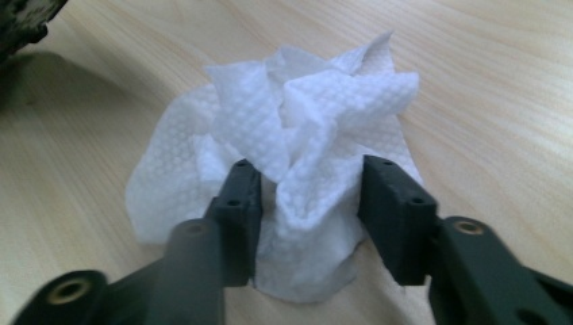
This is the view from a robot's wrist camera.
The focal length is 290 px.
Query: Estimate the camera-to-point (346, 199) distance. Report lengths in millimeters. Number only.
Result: 83
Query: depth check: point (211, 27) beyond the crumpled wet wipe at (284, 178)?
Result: Yes.
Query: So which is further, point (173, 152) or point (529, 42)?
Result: point (529, 42)
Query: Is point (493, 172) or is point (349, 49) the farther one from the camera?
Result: point (349, 49)
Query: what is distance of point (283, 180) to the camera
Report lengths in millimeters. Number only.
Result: 77
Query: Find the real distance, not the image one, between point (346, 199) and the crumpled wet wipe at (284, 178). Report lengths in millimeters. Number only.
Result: 19
